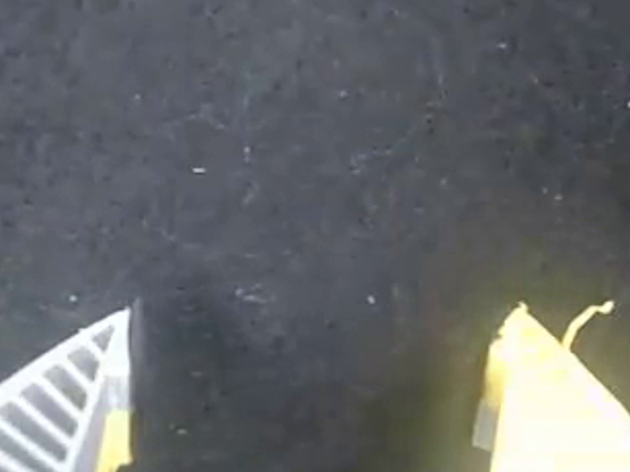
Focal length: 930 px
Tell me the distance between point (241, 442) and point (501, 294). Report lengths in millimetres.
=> 45
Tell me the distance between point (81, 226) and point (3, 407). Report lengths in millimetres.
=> 36
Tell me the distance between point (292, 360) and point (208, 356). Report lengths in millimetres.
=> 13
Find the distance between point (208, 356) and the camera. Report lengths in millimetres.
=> 137
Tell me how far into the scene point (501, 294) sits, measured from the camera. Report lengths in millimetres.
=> 143
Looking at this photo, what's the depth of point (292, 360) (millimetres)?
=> 139
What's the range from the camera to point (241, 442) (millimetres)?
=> 140
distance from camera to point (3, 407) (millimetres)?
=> 101
